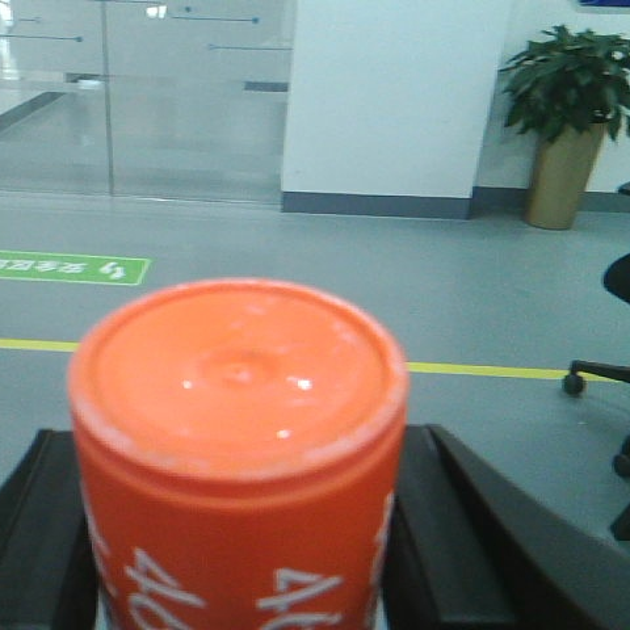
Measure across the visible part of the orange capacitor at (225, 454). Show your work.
Actual size ≈ 4.0 cm
Opposite edges: (78, 454), (399, 454)
Size in pixels = 399 - 78 = 321 px
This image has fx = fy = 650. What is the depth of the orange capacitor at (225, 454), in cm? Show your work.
Depth = focal length × actual size / size in pixels = 650 × 4.0 / 321 = 8.1 cm
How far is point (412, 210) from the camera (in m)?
3.403
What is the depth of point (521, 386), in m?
2.001
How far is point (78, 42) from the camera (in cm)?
323.1
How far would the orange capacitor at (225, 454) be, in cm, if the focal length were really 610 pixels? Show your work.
Depth = focal length × actual size / size in pixels = 610 × 4.0 / 321 = 7.6 cm
